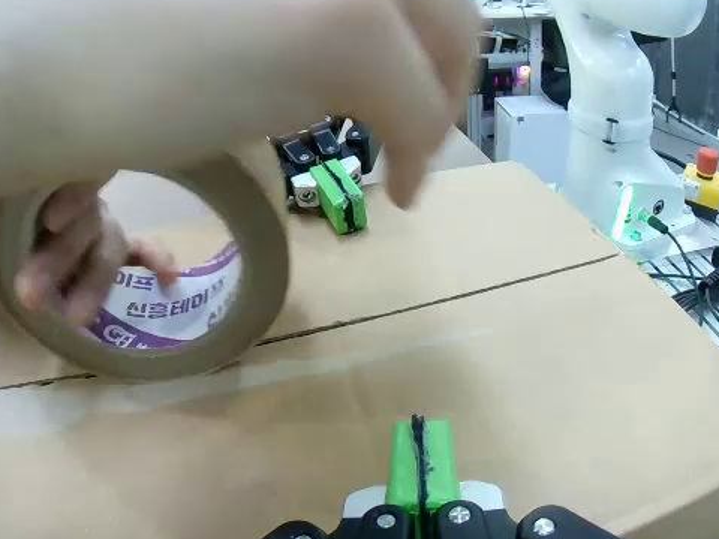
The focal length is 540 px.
From the viewpoint of this shot, is the spot at (x=346, y=331) under 100 mm away?
=> no
Let me know the depth of the spot at (x=587, y=187). In millimeters, please. Leave out the unit.
=> 659
Is the spot at (x=310, y=345) nearer to the camera than the spot at (x=501, y=30), or the other way round?
=> spot at (x=310, y=345)
